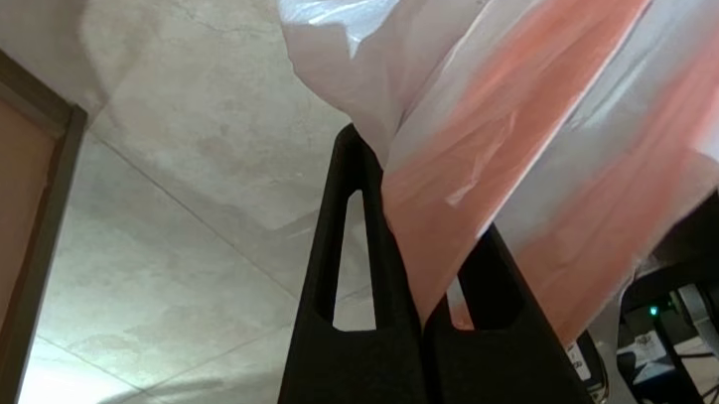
Between pixel 21,338 and pixel 190,250, the one lying at greater depth is pixel 190,250.
Of pixel 30,286 and pixel 77,344, the lower depth value goes to pixel 30,286.
The camera sees pixel 164,286 at a depth of 83 cm.
